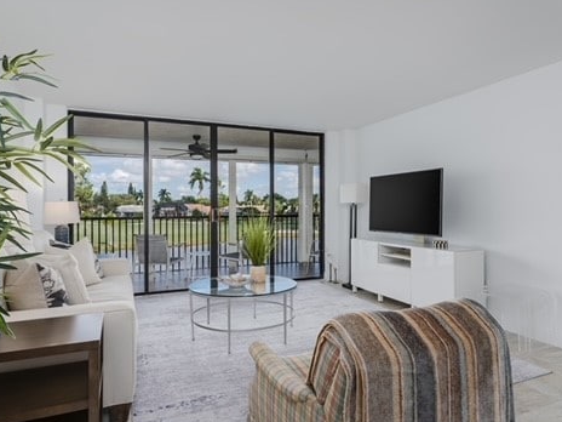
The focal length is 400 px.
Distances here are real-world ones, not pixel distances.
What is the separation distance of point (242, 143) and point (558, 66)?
4132mm

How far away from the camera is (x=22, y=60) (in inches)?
48.6

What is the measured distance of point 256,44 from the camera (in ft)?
9.94

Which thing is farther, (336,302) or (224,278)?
(336,302)

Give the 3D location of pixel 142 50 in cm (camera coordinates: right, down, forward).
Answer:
(-106, -123, 318)

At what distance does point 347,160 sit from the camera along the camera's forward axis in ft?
20.3

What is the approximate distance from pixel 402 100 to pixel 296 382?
387 cm

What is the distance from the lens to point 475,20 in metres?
2.58

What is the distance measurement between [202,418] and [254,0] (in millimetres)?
2420

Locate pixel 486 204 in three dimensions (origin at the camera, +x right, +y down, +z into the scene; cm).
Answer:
(204, -6, 391)

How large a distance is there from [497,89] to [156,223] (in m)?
4.50

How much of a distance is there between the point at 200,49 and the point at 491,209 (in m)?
3.02

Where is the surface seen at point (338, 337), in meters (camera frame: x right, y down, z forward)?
(0.17, 0.38, 1.19)

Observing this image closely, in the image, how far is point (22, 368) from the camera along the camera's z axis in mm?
1969

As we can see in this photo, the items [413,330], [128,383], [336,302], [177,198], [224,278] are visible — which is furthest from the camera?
[177,198]

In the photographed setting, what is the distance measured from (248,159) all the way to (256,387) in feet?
15.0

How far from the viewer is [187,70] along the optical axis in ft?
11.9

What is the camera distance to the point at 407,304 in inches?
177

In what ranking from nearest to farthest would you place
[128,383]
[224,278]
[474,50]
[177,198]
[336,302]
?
1. [128,383]
2. [474,50]
3. [224,278]
4. [336,302]
5. [177,198]

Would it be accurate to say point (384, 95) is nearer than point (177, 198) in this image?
Yes

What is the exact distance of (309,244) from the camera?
6.52m

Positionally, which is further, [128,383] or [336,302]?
[336,302]

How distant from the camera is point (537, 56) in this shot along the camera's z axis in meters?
3.18
